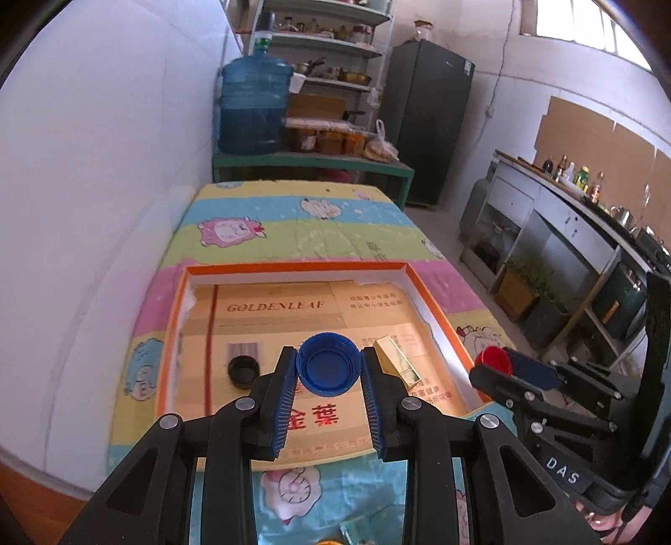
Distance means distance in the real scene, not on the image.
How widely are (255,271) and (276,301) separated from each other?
46 millimetres

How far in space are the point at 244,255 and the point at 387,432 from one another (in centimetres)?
34.9

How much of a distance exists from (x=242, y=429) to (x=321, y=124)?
1049mm

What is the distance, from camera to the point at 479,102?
153.9 centimetres

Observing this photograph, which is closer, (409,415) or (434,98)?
(409,415)

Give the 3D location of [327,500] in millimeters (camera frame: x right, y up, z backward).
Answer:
(-3, -167, -152)

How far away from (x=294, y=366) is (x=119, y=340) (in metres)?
0.231

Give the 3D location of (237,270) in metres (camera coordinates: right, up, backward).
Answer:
(-0.115, 0.021, -0.305)

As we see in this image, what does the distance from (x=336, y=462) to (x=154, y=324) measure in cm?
24.3

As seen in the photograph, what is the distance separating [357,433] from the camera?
0.201m

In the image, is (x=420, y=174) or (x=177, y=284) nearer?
(x=177, y=284)

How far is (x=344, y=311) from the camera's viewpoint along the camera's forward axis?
0.311 m

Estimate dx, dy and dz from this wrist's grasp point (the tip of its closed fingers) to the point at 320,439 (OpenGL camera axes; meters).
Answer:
(-0.008, -0.095, -0.062)

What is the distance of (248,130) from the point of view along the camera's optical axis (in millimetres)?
786

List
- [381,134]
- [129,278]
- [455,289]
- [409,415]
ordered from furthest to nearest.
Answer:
[381,134] → [455,289] → [129,278] → [409,415]

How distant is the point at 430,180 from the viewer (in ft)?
6.636

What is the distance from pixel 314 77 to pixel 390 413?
2091 mm

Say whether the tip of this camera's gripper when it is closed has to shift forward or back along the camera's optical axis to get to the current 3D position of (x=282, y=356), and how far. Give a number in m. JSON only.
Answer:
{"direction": "back", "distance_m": 0.018}

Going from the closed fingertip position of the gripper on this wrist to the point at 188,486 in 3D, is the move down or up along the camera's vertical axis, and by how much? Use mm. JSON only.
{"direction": "down", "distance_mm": 24}

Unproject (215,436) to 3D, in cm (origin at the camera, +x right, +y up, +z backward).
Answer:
(-3.4, -4.4, -6.1)

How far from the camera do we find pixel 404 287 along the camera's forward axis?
0.360 metres

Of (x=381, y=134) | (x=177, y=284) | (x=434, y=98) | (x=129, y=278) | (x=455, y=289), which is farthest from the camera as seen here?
(x=434, y=98)

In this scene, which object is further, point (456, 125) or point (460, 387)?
point (456, 125)

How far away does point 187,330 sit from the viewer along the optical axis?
24.4cm

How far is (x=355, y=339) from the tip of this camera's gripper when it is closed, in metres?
0.150

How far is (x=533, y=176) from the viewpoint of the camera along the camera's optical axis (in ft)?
2.894

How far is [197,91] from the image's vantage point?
1.431 ft
